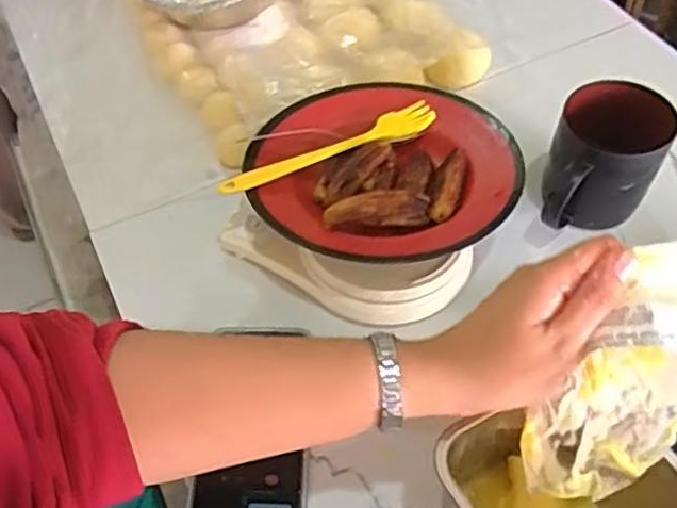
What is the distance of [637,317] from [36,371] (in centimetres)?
28.6

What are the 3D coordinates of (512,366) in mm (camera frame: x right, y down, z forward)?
(84, 55, 351)

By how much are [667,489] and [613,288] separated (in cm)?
18.5

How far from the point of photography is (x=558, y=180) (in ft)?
1.84

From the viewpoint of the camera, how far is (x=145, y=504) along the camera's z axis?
827mm

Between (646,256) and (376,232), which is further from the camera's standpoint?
(376,232)

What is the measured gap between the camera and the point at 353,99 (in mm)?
631

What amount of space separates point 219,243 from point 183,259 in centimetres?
3.6

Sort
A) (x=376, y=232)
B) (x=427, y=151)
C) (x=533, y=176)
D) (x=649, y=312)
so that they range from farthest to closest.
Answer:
(x=533, y=176)
(x=427, y=151)
(x=376, y=232)
(x=649, y=312)

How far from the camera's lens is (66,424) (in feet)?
1.06

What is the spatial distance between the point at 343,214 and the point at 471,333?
18.8cm

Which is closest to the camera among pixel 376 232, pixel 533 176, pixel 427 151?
pixel 376 232

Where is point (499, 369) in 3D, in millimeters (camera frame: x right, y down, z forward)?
(78, 56, 353)

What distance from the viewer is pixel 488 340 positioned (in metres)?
0.36

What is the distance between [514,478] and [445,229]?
18.2 centimetres

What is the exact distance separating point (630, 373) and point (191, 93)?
0.50 metres

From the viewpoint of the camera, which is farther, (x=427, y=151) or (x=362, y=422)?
(x=427, y=151)

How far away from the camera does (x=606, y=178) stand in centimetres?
55.5

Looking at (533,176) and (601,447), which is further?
(533,176)

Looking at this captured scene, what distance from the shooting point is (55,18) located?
791 millimetres

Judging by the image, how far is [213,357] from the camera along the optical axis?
0.37 metres

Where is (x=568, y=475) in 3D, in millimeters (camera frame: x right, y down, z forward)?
(120, 117, 381)

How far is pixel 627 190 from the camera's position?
56.7 centimetres
